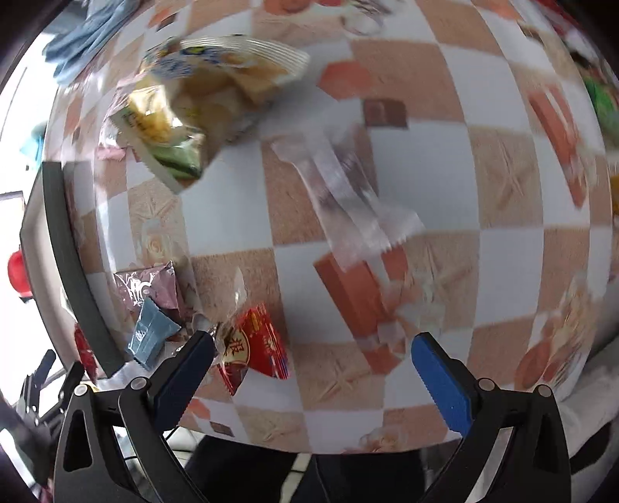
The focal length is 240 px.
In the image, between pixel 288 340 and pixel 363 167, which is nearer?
pixel 363 167

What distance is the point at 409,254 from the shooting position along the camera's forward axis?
0.136 m

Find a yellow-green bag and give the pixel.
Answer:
[185, 112]

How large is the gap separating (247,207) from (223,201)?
0.018 metres

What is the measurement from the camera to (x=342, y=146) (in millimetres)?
125

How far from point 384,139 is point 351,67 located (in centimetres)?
5.5

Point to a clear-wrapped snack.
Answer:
(348,193)

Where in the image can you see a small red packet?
(252,352)

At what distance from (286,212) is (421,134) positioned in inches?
3.77

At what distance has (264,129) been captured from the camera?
128mm

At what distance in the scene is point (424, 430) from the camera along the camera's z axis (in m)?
0.172

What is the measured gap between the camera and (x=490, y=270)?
128 millimetres

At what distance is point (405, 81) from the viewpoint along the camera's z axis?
10.7cm

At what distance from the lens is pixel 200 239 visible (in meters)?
0.155

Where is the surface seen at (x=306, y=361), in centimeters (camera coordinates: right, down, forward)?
(-0.3, 7.3, 16.7)

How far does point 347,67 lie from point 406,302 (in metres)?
0.155

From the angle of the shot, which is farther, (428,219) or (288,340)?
(288,340)

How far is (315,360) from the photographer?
0.543 ft

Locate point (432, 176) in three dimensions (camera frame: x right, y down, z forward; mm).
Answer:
(72, -51, 121)
